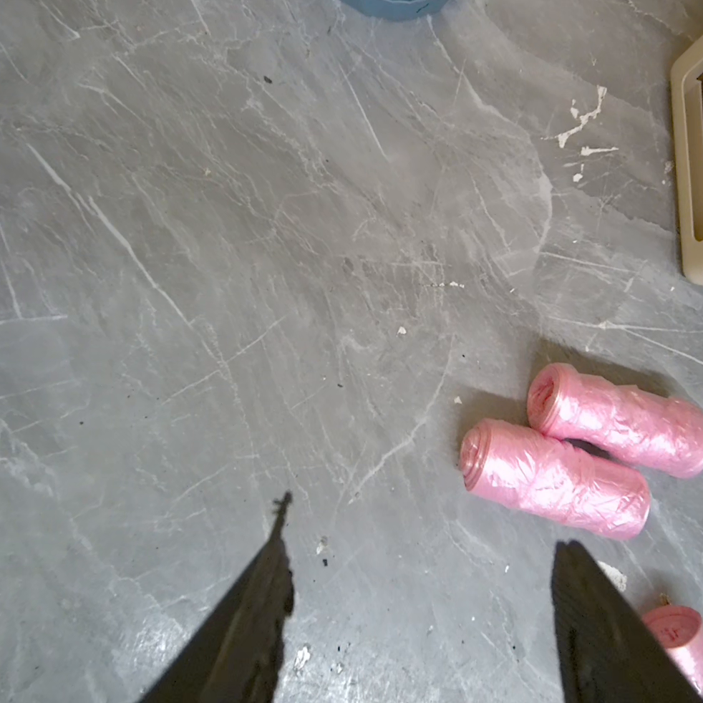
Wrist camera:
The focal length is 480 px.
### Does the gripper move away from the pink roll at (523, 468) when it travels right?
A) No B) Yes
A) No

### Does moving the gripper forward 90 millimeters result in the fingertips passing the pink roll?
A) Yes B) No
B) No

